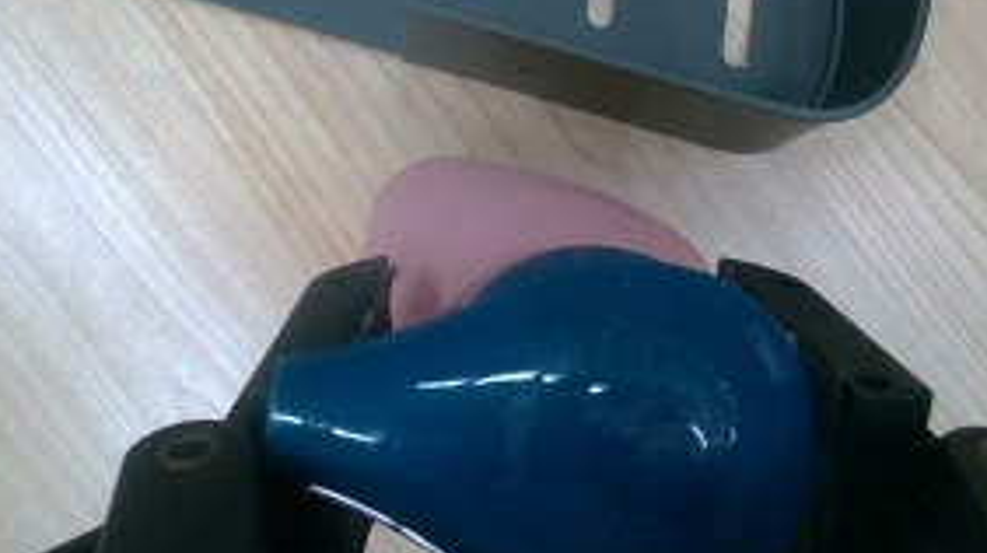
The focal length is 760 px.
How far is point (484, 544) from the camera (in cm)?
7.5
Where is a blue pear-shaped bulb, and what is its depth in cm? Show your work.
Location: (565, 432)
Opposite edges: (417, 326), (793, 541)
Span in the image = sqrt((793 - 417)**2 + (541 - 326)**2) = 433 px
Actual span ~ 4.4 cm
Depth = focal length * actual span / span in the image = 760 * 4.4 / 433 = 7.7 cm
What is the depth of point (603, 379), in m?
0.07
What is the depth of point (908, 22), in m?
0.18
